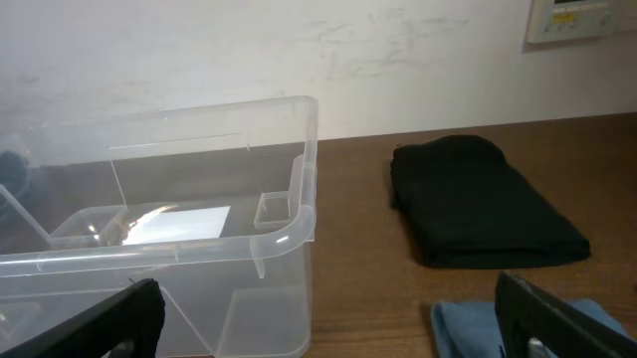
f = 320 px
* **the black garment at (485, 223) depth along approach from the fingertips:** 20.3 centimetres.
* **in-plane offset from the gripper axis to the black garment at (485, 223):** 16.8 centimetres right; 10.4 centimetres down.
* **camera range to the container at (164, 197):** 48.1 centimetres.
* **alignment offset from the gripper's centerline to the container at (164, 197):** 22.8 centimetres left; 15.5 centimetres down.
